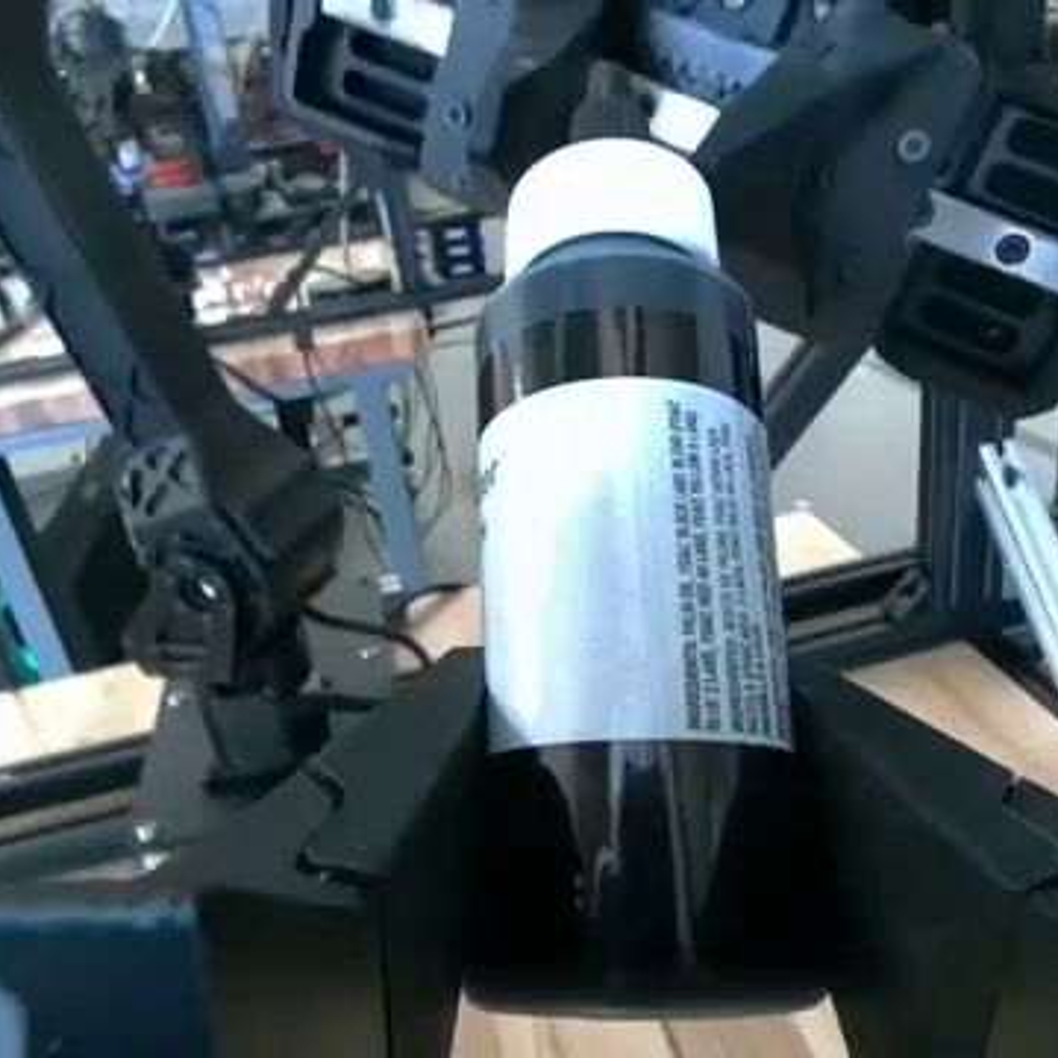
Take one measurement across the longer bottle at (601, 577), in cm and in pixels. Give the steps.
Actual span ≈ 3.0 cm
Endpoints: (483, 577), (774, 577)
Span in the image = 774 - 483 = 291 px
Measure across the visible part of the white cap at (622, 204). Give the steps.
Actual span ≈ 2.5 cm
Endpoints: (509, 211), (708, 199)
Span in the image = √((708 - 509)² + (211 - 199)²) = 199 px
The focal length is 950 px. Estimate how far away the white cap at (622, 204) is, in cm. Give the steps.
Depth = focal length · actual span / span in the image = 950 · 2.5 / 199 = 11.9 cm
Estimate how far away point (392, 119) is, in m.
0.221
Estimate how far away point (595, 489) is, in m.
0.094
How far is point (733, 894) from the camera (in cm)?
8.3
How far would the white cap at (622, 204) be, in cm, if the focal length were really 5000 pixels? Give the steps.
Depth = focal length · actual span / span in the image = 5000 · 2.5 / 199 = 62.8 cm
